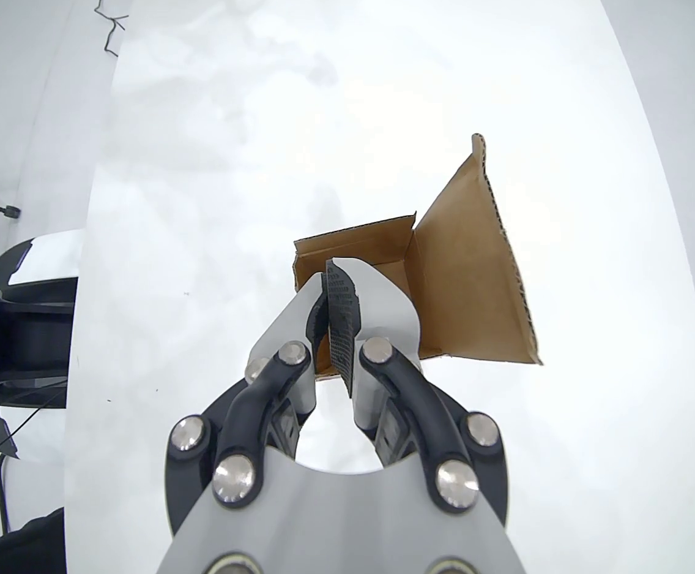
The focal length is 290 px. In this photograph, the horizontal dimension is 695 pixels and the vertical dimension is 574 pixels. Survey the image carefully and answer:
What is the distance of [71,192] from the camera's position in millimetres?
1187

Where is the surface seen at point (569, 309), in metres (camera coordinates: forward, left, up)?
(0.238, -0.187, -0.019)

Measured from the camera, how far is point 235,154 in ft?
1.010

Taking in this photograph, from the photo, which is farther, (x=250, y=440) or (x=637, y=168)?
(x=637, y=168)

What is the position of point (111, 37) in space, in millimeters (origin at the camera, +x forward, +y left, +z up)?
(1287, 1141, 1202)

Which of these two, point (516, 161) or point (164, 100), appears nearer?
point (516, 161)

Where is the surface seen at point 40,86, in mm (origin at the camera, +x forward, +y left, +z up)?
(1320, 1542, 1005)

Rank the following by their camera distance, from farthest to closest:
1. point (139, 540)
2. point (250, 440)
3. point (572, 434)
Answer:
point (139, 540) → point (572, 434) → point (250, 440)

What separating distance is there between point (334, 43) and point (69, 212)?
1.422 metres

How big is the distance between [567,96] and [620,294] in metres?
0.200

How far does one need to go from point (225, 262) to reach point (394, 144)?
0.204 metres

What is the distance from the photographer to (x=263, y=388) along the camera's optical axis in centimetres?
7.6

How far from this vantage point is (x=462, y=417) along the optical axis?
7.3cm

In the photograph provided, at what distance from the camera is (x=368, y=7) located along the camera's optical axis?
32.0cm

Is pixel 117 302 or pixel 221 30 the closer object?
pixel 117 302

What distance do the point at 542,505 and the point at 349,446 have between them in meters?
0.160

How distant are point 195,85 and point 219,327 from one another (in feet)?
0.932

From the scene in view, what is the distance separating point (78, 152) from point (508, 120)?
171.0 cm

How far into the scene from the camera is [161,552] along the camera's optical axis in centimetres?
25.0

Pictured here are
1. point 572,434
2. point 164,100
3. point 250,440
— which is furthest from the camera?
point 164,100

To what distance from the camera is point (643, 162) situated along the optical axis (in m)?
0.246

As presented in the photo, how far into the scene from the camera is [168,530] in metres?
0.253

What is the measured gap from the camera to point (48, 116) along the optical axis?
1285 millimetres
